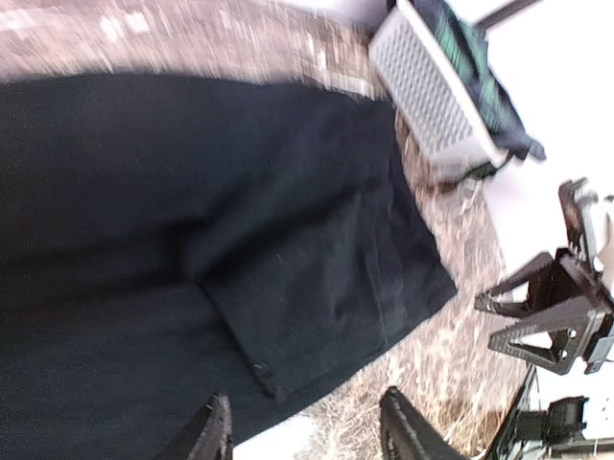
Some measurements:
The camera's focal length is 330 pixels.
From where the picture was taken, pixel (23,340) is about 0.127 m away.
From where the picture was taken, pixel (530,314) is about 0.238 m away.
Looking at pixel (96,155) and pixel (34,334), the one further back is pixel (96,155).
